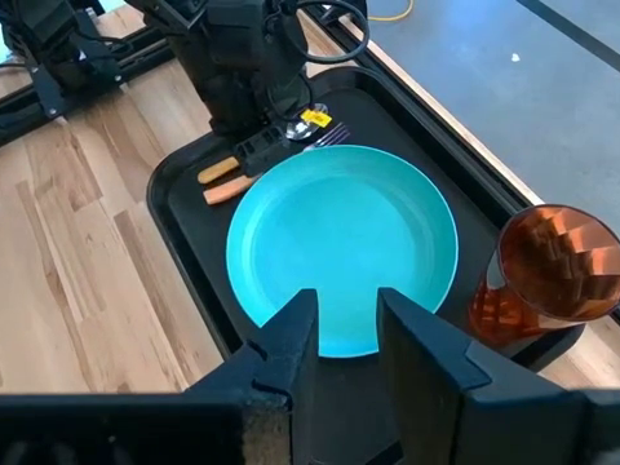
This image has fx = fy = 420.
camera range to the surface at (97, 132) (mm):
627
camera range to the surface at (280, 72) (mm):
385
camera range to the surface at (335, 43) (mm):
656
